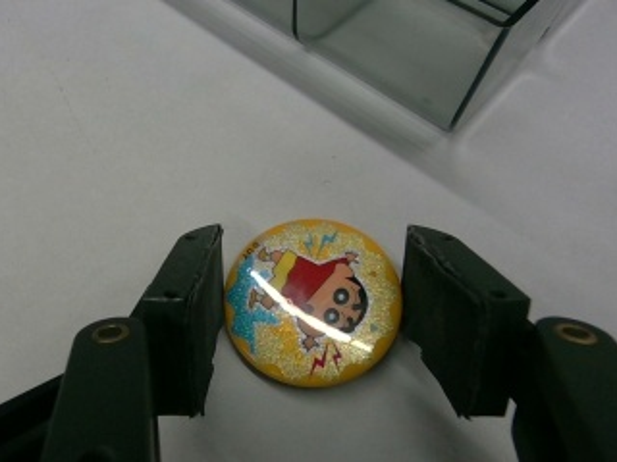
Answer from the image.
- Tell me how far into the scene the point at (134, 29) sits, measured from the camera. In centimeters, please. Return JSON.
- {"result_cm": 15.3}
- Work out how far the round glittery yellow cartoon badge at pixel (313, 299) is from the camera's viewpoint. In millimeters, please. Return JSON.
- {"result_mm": 88}
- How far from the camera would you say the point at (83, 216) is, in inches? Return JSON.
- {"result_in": 4.5}
